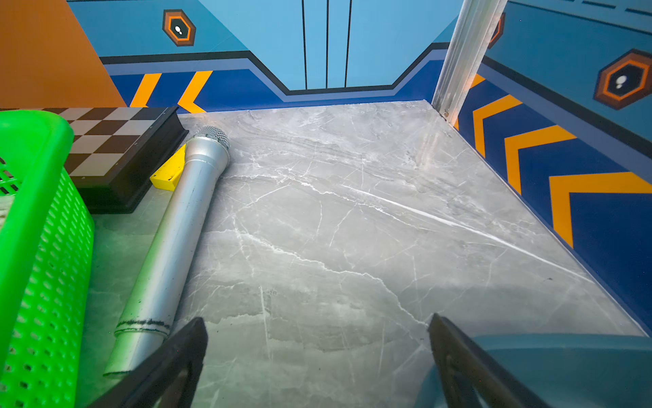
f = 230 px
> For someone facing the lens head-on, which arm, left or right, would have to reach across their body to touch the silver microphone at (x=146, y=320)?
Left
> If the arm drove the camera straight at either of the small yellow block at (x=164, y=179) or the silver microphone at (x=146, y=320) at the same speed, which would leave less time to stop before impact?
The silver microphone
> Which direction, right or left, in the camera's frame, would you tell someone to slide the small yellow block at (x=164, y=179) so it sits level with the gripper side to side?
Right
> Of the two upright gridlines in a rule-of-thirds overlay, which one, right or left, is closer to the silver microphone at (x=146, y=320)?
Left
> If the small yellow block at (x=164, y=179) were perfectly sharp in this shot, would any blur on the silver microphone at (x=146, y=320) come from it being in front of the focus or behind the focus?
In front of the focus
